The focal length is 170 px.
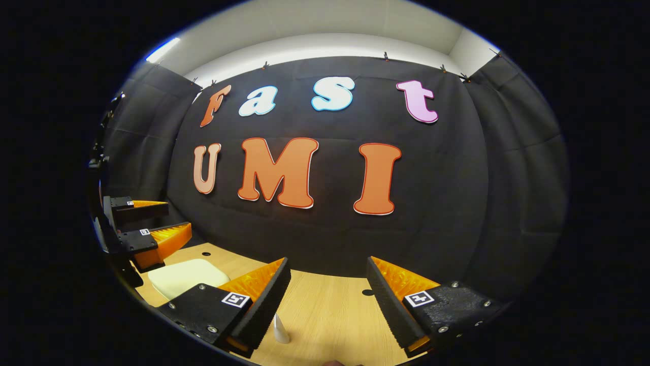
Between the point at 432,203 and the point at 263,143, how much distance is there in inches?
29.02

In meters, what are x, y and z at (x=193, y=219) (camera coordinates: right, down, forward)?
(-0.796, 0.214, 0.710)

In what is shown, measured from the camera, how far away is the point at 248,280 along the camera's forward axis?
93mm

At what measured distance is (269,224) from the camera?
2.117ft

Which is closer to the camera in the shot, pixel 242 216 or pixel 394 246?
pixel 394 246

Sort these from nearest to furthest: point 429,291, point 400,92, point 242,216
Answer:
point 429,291, point 400,92, point 242,216

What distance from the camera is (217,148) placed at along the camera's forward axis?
66.7 cm

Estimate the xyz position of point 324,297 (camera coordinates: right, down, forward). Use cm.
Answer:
(-1.1, 46.1, 48.3)

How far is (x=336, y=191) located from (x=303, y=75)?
0.678 m

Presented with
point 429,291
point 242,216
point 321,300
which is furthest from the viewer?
point 242,216

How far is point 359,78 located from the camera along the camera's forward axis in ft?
1.889

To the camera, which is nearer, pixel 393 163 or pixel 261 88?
pixel 393 163

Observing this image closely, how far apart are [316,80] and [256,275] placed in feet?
2.740

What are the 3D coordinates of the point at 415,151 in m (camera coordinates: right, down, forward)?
(0.330, -0.156, 0.543)

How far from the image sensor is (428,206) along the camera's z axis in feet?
1.770

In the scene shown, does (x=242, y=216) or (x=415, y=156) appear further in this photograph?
(x=242, y=216)

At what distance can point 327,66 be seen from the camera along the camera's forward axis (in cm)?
60.9

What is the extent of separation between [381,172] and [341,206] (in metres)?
0.202

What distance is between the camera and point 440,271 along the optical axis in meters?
0.521

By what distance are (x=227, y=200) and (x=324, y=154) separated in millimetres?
506

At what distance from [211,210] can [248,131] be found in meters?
0.486

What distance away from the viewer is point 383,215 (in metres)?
0.570

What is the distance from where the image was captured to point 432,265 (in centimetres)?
53.3
